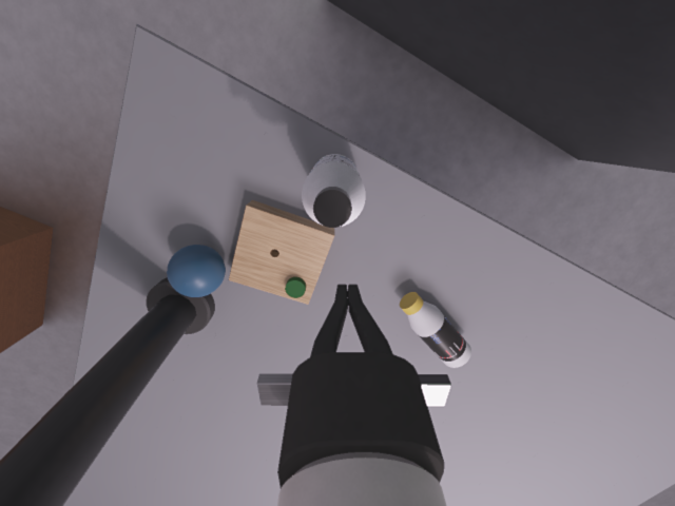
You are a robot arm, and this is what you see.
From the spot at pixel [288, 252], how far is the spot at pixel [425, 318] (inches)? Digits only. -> 7.9
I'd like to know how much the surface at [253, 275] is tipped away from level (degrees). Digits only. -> 0
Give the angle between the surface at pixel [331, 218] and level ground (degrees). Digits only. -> 0
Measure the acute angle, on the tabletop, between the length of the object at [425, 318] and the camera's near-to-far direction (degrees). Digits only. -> 42
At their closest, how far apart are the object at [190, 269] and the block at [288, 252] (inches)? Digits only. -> 0.2
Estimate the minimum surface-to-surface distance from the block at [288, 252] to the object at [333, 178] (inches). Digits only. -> 1.2
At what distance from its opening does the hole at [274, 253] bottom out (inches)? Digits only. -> 0.7
